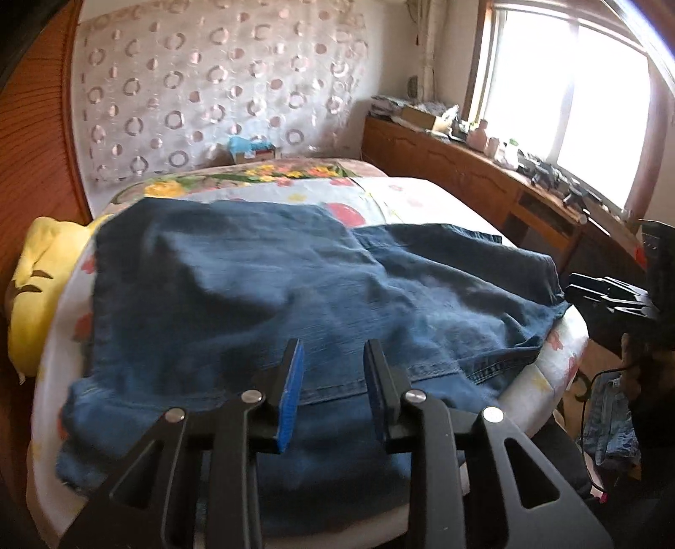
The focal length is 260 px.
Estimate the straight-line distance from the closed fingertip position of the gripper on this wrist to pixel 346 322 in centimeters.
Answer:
4.3

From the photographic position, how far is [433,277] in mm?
271

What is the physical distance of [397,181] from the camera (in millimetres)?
505

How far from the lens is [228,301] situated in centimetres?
16.9

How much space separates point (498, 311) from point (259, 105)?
2.040m

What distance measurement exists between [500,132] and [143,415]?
1.999 m

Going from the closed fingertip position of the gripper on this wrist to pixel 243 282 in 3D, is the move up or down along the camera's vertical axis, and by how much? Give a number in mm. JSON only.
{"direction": "up", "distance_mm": 33}

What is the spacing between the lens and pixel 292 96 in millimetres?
1613

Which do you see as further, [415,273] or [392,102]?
[392,102]

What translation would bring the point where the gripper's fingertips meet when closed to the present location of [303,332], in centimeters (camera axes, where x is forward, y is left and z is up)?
(3.1, 2.0, 0.2)

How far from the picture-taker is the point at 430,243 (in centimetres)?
30.7

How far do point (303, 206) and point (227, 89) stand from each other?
1867 millimetres

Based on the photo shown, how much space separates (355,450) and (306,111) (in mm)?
2168

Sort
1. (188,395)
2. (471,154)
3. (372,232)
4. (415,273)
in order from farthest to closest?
(471,154)
(372,232)
(415,273)
(188,395)

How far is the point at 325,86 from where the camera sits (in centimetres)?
162.5

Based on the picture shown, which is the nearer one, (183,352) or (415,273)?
(183,352)

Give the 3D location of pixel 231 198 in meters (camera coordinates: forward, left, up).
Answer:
(0.370, 0.163, 0.128)

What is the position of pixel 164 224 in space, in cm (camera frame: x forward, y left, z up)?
(18.0, 14.3, 4.7)

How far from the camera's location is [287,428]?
0.240ft

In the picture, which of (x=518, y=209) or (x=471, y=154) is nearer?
(x=518, y=209)

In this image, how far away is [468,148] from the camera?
141.2 cm

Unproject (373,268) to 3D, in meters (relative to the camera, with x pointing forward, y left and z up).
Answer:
(0.229, -0.034, 0.011)

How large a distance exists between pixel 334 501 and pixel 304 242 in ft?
0.666

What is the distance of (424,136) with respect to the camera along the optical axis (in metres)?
1.513

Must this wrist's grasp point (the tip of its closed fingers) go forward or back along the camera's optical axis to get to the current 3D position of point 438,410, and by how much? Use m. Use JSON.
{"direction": "back", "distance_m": 0.064}

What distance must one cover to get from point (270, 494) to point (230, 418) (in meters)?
0.071

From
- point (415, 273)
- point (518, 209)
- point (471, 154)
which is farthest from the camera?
point (471, 154)
